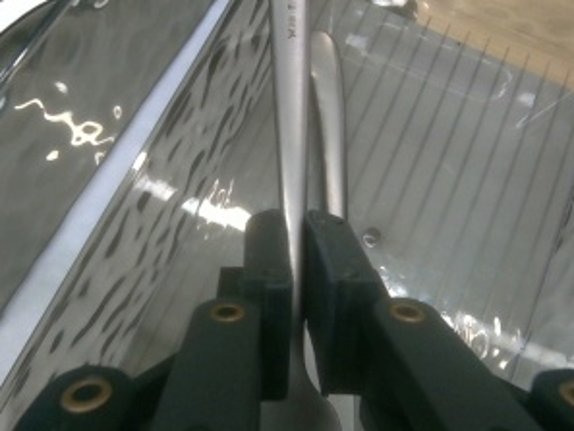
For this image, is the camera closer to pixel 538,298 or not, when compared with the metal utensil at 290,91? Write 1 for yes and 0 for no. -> 0
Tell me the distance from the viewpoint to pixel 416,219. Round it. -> approximately 19 cm
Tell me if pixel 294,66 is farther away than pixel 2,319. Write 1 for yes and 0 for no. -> 0
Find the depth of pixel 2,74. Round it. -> approximately 12 cm
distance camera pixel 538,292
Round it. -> approximately 19 cm
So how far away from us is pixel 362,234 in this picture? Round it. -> approximately 19 cm
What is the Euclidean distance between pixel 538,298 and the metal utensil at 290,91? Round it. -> approximately 15 cm
